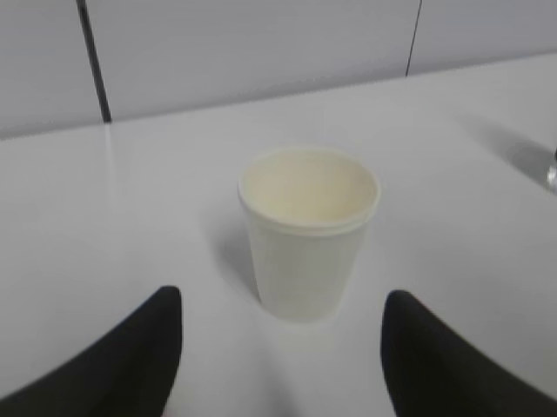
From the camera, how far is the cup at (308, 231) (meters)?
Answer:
0.187 m
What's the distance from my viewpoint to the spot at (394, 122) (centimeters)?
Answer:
45.5 cm
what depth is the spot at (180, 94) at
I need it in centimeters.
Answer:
48.5 cm
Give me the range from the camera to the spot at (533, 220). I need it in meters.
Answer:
0.320 m
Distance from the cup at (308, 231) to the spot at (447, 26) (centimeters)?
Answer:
52.3 cm
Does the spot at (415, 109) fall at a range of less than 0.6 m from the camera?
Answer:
yes
